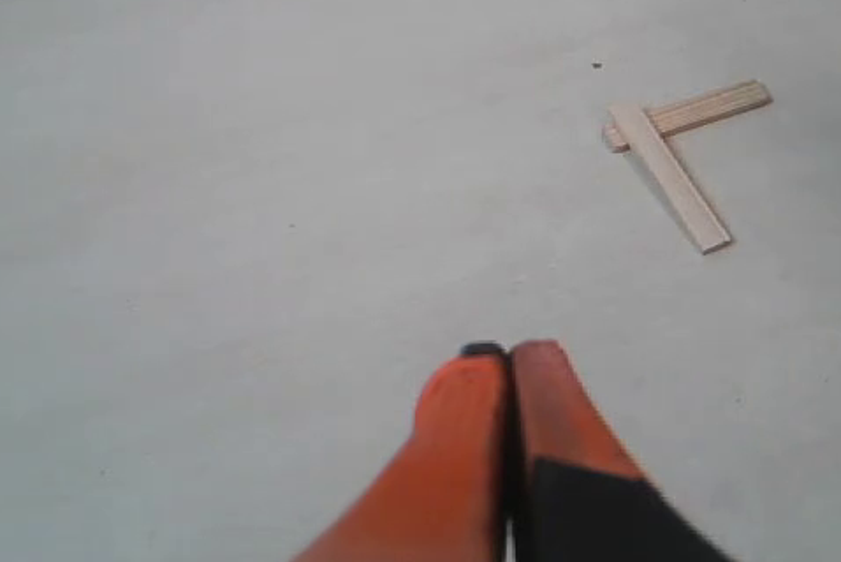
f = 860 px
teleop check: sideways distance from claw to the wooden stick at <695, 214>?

10.8 cm right.

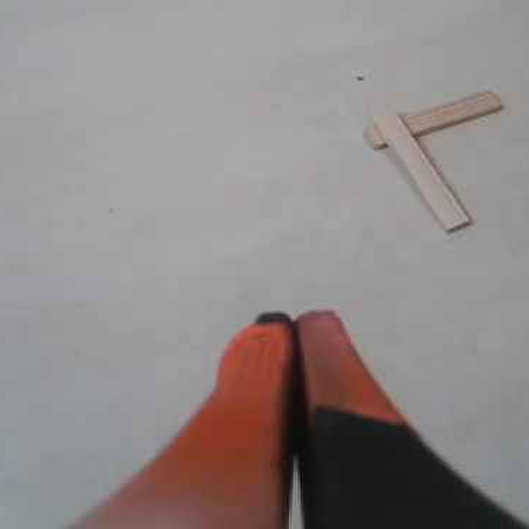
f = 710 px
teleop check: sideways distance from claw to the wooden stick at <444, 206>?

10.5 cm right.

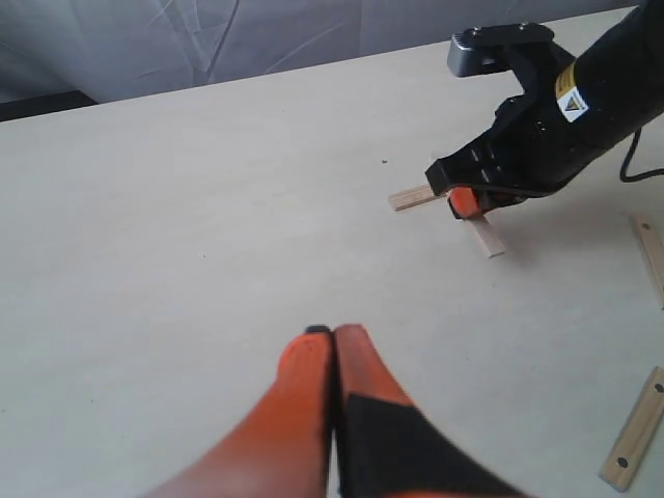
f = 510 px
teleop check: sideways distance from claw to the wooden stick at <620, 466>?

21.1 cm right.

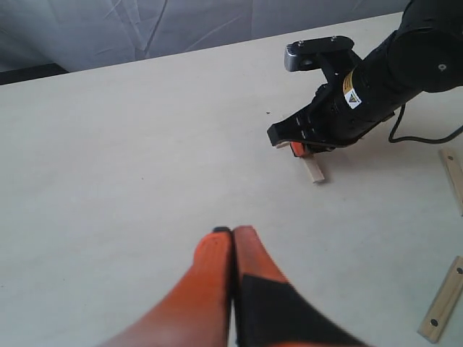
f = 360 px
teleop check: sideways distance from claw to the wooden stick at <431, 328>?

20.9 cm right.

